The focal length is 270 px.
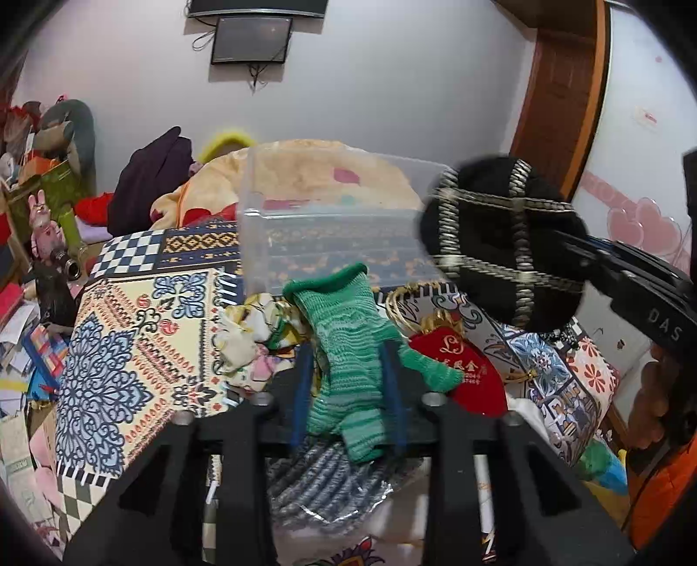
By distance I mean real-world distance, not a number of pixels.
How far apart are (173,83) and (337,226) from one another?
1.566 metres

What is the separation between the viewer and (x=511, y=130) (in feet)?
5.682

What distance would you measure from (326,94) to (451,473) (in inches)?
65.56

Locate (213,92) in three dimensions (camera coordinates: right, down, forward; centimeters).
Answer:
(-72.9, -101.6, 103.6)

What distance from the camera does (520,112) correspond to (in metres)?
1.593

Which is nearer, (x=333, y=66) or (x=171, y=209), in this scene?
(x=171, y=209)

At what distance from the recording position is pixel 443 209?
0.152m

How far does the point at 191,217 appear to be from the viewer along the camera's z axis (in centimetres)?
52.1

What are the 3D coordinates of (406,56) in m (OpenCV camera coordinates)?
(0.358, -1.404, 1.202)

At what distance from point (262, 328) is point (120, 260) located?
0.629 ft

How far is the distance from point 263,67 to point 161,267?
1.443 meters

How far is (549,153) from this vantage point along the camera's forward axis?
144.0cm

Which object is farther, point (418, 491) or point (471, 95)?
point (471, 95)

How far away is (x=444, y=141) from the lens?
1.698m

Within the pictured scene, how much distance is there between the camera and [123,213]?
0.535 metres

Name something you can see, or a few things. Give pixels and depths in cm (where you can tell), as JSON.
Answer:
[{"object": "patterned bed", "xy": [130, 331], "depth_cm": 14.9}, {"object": "clear plastic storage bin", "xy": [331, 235]}, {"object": "red pouch", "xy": [457, 365]}, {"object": "green knitted glove", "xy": [353, 344], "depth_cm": 11.8}]

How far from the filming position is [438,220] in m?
0.152
